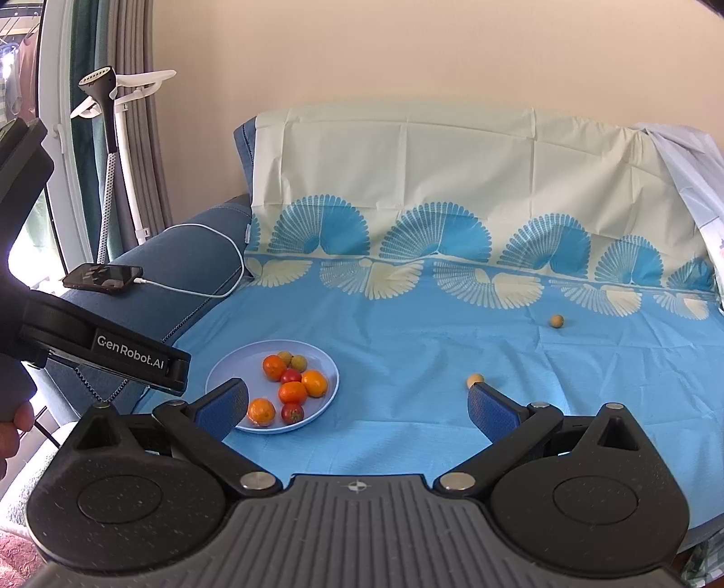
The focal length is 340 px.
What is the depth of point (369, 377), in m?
0.509
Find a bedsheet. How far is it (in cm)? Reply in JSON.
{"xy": [418, 244], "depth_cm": 80.7}
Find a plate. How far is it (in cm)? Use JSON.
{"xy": [242, 364], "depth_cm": 52.1}
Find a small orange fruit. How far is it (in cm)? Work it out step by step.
Position in the image: (315, 382)
Edges: (308, 370), (322, 395)
Apparent size = √((322 - 308)² + (395 - 370)²) = 29 px
Actual size ≈ 4.1 cm
Distance from the camera = focal length · actual size / apparent size = 340 · 4.1 / 29 = 48.1 cm
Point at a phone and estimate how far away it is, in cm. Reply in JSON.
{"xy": [107, 278], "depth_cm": 45.3}
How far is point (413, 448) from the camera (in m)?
0.386
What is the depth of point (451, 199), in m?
0.766
